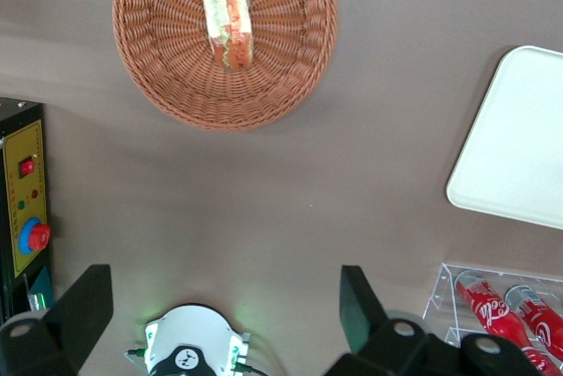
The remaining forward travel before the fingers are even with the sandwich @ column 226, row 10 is 13 inches.
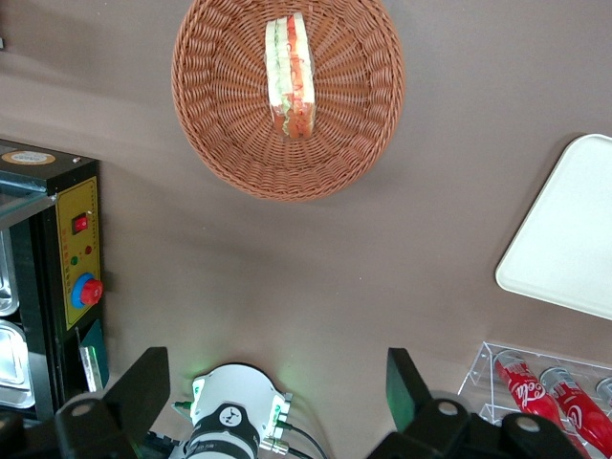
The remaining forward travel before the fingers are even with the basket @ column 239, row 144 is 16 inches.
